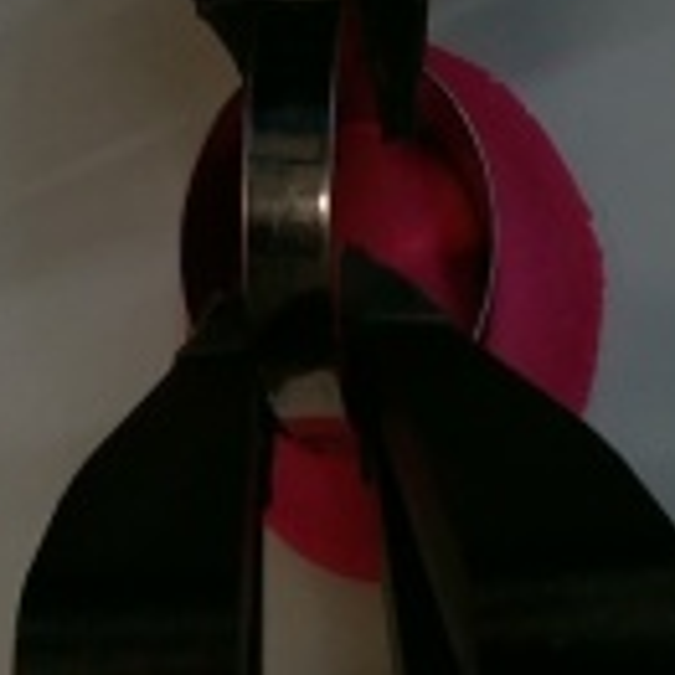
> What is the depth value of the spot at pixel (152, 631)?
0.072 metres.
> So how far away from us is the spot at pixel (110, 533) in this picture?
Roughly 0.081 metres from the viewpoint.
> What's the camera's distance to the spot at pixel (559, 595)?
The depth is 0.076 metres.
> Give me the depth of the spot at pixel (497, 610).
That's 0.075 metres.
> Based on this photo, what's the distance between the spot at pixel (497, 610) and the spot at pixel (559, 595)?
About 0.006 metres apart.
